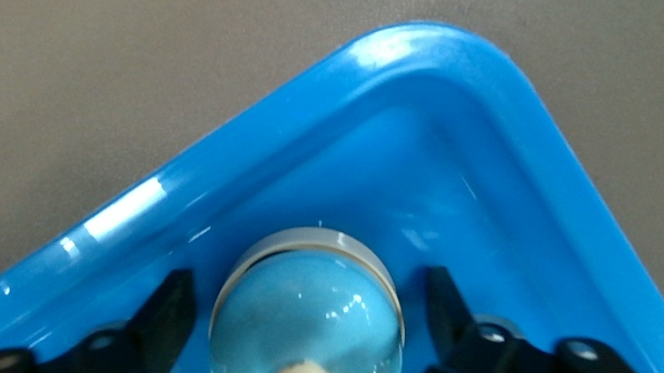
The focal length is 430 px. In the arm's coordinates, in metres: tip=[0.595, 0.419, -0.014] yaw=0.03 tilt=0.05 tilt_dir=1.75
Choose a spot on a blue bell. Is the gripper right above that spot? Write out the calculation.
Blue bell: at (308, 314)
Spot straight below the gripper: (309, 279)
Error right in the image: about 0.003 m
Error up in the image: about 0.010 m (as if seen from straight overhead; perspective puts the point's pixel below the landing spot)
Image right, in the arm's axes = (cos(yaw), sin(yaw)) = (cos(0.03), sin(0.03)) = (1.000, 0.030)
Image up, in the arm's axes = (-sin(yaw), cos(yaw)) = (-0.030, 1.000)
Move = error right * image right + error up * image up = 0.003 * (1.000, 0.030) + 0.010 * (-0.030, 1.000) = (0.003, 0.010) m
New position = tip + move = (0.595, 0.419) + (0.003, 0.010) = (0.598, 0.429) m
Distance to move = sqrt(0.003^2 + 0.010^2) = 0.010 m
Lined up (within 0.02 m)? 0.010 < 0.02, so yes
